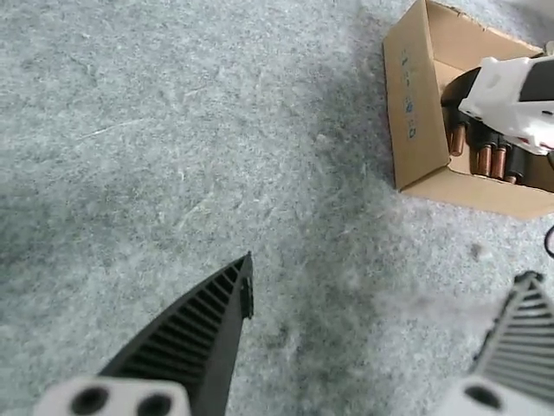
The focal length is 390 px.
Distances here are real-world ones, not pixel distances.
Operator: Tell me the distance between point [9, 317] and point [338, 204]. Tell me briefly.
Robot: Between point [9, 317] and point [338, 204], the distance is 20.0 centimeters.
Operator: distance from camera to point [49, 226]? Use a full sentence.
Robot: Relative to the camera, point [49, 226] sits at a depth of 20.2 centimeters.
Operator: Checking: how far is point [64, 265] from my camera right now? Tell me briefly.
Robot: The scene depth at point [64, 265] is 19.9 centimeters.
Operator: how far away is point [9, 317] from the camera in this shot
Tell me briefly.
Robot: Point [9, 317] is at a depth of 18.3 centimeters.
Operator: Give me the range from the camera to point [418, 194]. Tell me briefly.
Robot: The depth of point [418, 194] is 30.5 centimeters.
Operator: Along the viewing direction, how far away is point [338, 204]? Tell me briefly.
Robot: Measured from the camera, point [338, 204] is 27.8 centimeters away.
